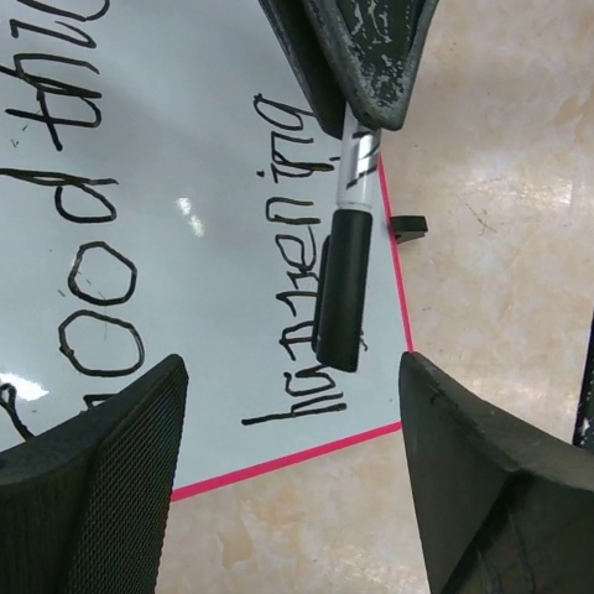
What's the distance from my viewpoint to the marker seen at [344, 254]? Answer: 0.137 m
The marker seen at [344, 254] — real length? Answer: 0.063 m
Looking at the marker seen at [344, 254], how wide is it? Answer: 0.011 m
